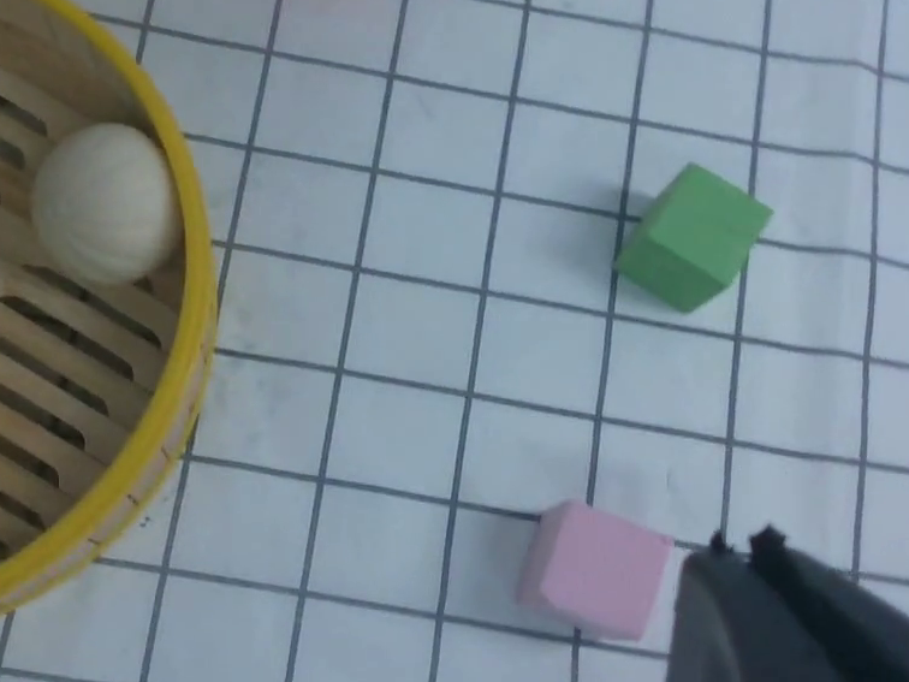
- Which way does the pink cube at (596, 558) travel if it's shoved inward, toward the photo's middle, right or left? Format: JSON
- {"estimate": "left"}
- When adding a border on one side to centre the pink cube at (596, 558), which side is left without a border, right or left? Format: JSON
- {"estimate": "left"}
